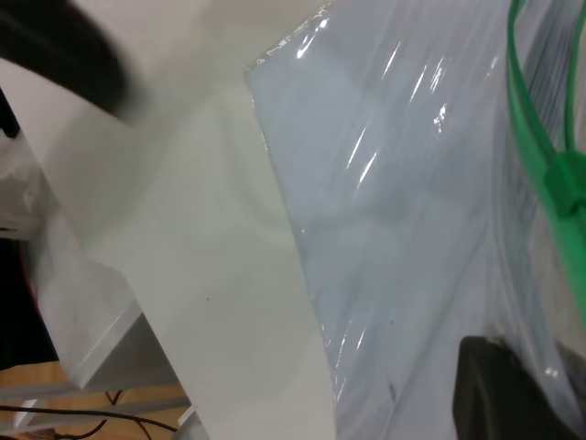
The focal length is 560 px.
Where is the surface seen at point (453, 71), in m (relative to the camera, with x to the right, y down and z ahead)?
(0.090, -0.083, 0.304)

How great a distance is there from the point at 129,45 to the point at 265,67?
0.544 feet

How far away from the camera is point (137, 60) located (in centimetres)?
47.7

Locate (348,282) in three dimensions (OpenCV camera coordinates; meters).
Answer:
(0.035, 0.034, 0.325)

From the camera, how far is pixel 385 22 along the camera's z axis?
1.093 ft

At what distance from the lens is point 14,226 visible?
112.5 cm

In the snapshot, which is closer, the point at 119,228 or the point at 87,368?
the point at 119,228

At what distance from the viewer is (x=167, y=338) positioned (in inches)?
16.17

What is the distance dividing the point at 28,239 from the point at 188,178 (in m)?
0.860

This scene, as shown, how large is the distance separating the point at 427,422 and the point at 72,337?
0.866 meters

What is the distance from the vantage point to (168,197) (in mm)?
431

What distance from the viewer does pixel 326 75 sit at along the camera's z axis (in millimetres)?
353

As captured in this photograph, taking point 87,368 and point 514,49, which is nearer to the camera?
point 514,49

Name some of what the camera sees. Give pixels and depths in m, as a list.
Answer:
- bag [403, 211]: 0.310 m
- strip [531, 110]: 0.272 m

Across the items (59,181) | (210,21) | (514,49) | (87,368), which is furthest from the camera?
(87,368)

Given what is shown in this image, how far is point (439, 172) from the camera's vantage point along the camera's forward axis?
11.86 inches

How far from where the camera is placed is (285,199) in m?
0.361

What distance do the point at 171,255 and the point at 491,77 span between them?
252mm
